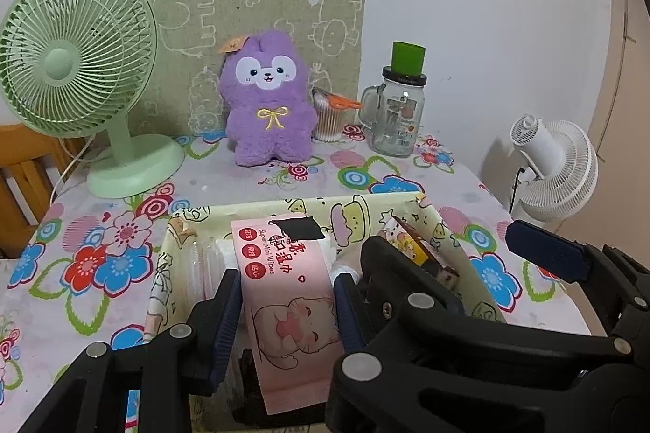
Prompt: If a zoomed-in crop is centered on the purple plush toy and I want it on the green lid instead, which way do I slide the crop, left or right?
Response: Right.

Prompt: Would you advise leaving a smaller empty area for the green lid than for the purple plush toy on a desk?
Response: Yes.

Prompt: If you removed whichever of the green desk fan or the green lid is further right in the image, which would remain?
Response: The green desk fan.

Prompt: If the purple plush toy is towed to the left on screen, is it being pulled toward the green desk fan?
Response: Yes.

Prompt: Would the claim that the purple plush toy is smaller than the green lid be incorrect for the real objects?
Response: Yes.

